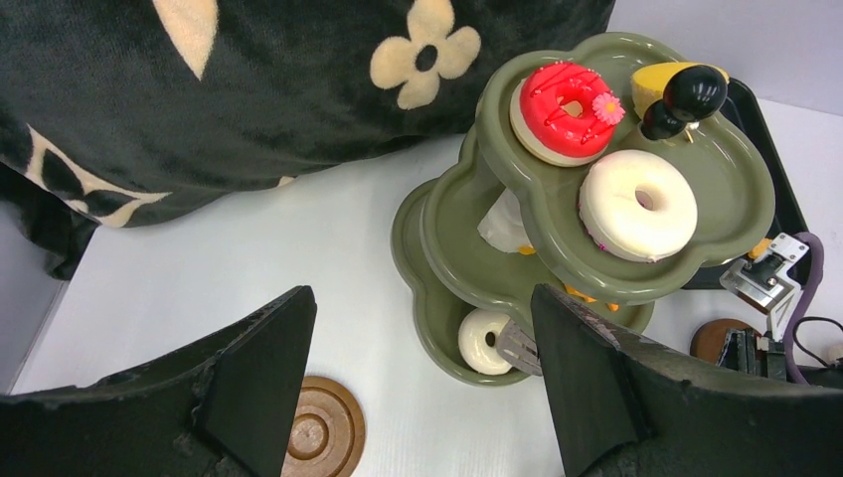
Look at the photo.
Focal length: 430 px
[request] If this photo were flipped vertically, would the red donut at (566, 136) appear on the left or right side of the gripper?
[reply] Right
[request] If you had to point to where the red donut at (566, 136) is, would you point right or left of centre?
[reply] Right
